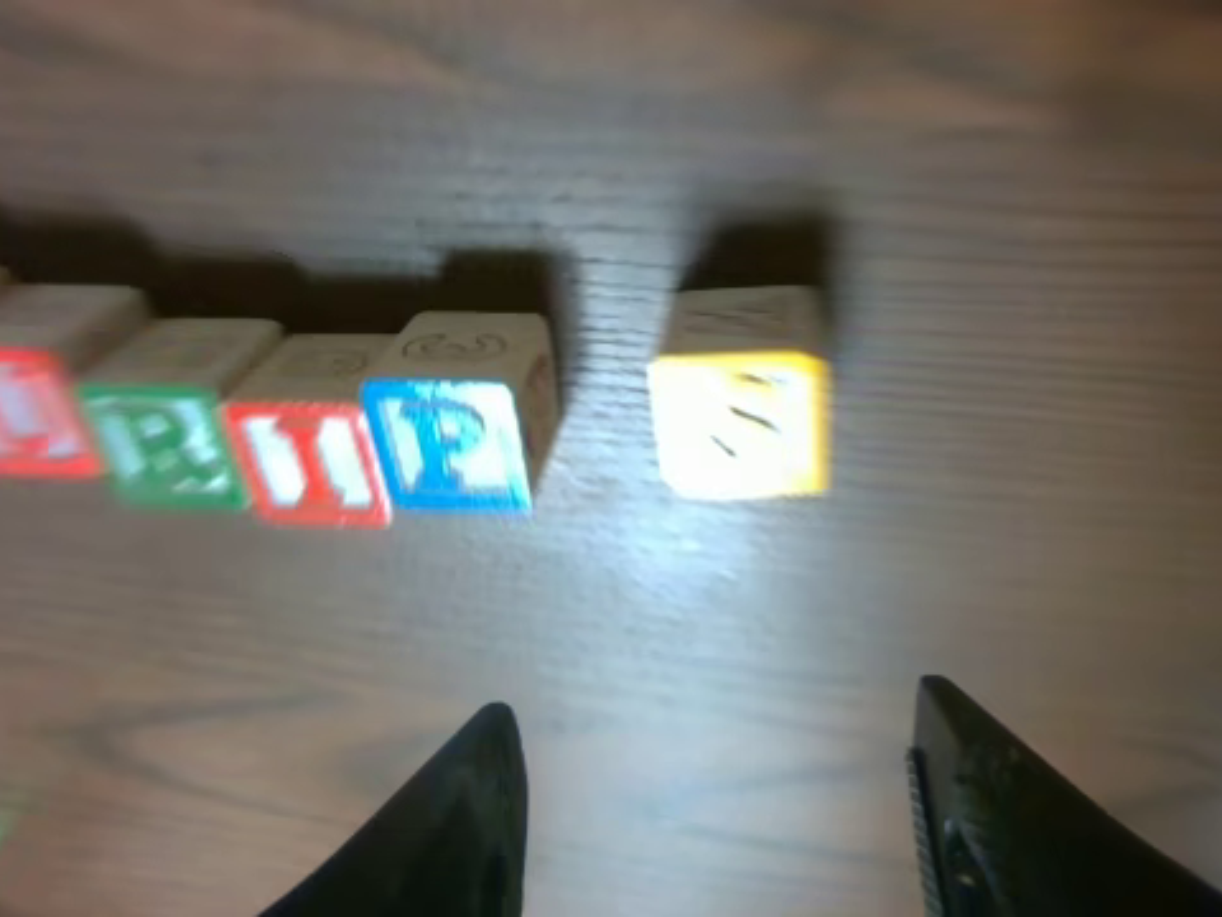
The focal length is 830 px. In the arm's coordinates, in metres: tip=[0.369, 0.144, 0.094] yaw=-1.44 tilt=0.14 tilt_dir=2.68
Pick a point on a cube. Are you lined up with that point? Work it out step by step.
Cube: pixel (737, 370)
Spot straight below the gripper: (722, 443)
Offset right in the picture ≈ 0.002 m
Offset up in the picture ≈ 0.016 m
Picture right, in the arm's axes = (cos(yaw), sin(yaw)) = (cos(-1.44), sin(-1.44)) = (0.130, -0.991)
Picture up, in the arm's axes = (-sin(yaw), cos(yaw)) = (0.991, 0.130)
Move = offset right · picture right + offset up · picture up = 0.002 · (0.130, -0.991) + 0.016 · (0.991, 0.130) = (0.016, 0.000) m
Target = tip + move = (0.369, 0.144) + (0.016, 0.000) = (0.385, 0.144) m
Length of the move = √(0.016² + 0.000²) = 0.016 m
Lined up (within 0.02 m)? 0.016 < 0.02, so yes
